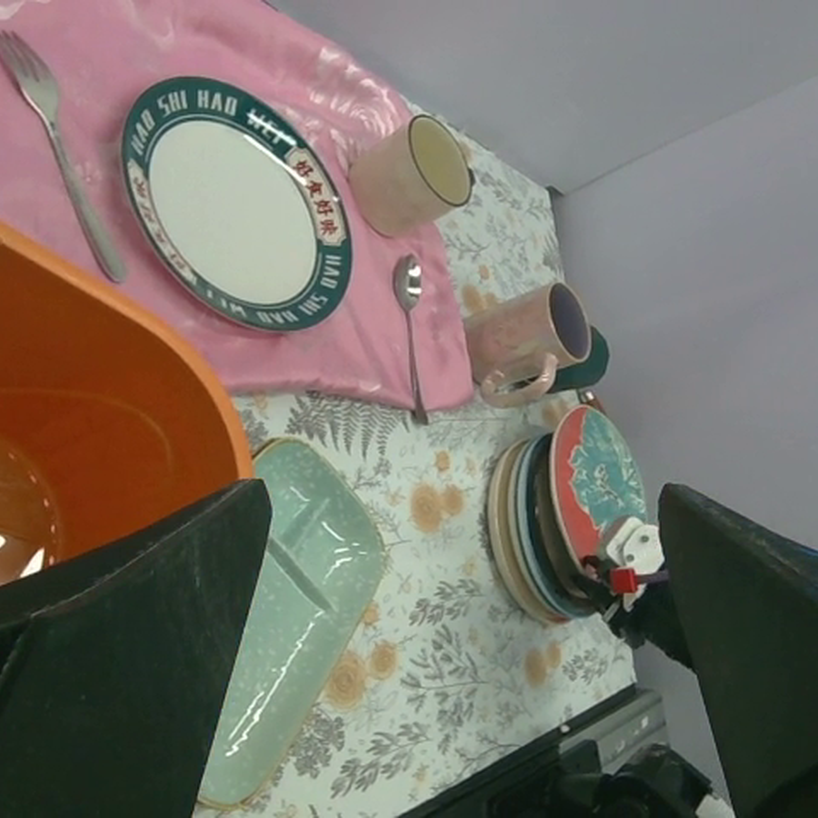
measured depth of the pink mug seen at (x=535, y=333) (mm): 658
the pink mug seen at (x=535, y=333) breadth (mm): 136
